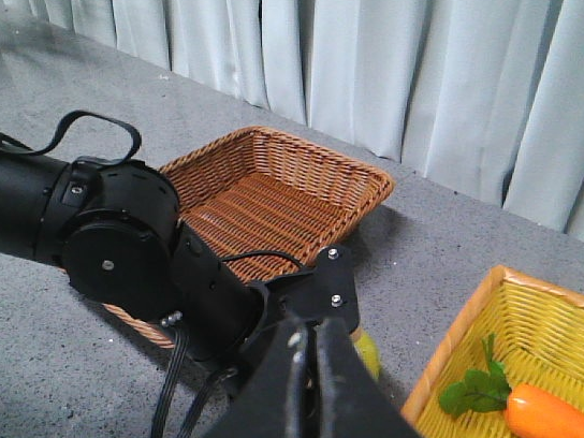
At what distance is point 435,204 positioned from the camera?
679 millimetres

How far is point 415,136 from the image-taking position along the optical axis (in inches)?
28.94

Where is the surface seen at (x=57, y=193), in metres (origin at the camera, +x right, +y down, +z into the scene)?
(-0.114, -0.012, 0.262)

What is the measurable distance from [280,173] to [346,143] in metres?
0.160

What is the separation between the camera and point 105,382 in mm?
460

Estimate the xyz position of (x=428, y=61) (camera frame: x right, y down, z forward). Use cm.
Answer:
(17.8, -20.4, 67.8)

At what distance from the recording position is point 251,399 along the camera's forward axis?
81 millimetres

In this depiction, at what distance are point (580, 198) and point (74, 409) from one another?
0.581 metres

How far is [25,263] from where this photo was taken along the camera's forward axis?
583 millimetres

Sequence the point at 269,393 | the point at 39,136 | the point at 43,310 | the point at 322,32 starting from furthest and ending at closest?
1. the point at 39,136
2. the point at 322,32
3. the point at 43,310
4. the point at 269,393

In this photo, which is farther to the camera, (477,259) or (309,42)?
(309,42)

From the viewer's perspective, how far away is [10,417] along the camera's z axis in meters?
0.433

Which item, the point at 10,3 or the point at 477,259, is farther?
the point at 10,3

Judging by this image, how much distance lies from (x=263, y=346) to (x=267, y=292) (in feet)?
0.108

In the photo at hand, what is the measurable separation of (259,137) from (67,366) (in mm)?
368

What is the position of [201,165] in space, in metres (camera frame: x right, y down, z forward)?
(-0.112, -0.066, 0.652)

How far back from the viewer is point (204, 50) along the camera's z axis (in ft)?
3.112

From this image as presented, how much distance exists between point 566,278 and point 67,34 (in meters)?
1.133

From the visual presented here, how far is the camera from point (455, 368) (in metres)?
0.412

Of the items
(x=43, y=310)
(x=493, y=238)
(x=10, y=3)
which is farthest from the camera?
(x=10, y=3)

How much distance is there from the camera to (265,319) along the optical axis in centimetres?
31.7

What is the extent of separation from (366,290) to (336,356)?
0.469 metres

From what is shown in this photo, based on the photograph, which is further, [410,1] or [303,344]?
[410,1]
